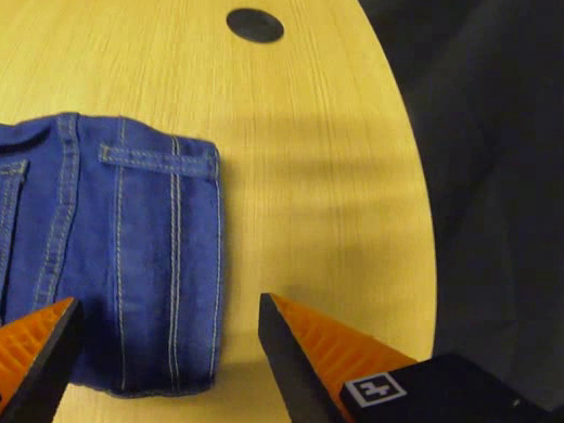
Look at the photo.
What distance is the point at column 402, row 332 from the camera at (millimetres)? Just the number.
192
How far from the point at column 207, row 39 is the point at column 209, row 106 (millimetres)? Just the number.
70
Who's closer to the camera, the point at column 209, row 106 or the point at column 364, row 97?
point at column 209, row 106
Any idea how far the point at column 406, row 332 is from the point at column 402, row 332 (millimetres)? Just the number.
3
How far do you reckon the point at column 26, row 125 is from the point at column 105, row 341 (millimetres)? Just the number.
123
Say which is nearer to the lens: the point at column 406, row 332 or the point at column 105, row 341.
point at column 105, row 341
